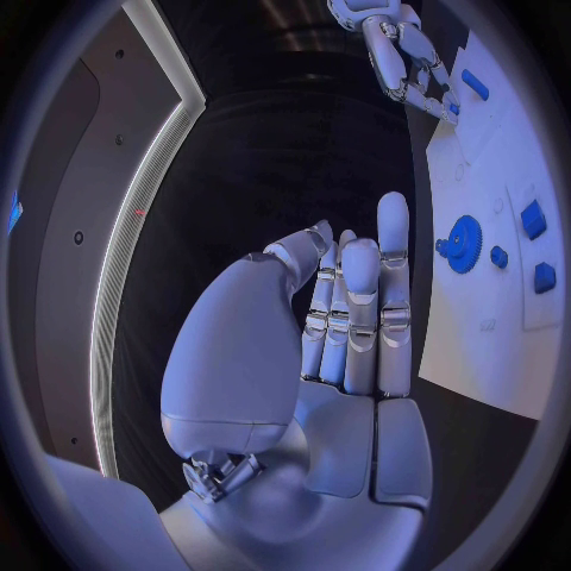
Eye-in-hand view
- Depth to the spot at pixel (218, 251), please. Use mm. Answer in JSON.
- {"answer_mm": 653}
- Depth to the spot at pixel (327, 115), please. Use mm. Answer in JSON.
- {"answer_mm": 602}
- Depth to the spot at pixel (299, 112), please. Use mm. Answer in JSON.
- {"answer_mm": 644}
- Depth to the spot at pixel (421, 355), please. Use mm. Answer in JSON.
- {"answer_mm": 197}
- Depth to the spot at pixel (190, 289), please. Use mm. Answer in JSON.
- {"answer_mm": 676}
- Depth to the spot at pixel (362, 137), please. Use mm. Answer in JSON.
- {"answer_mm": 548}
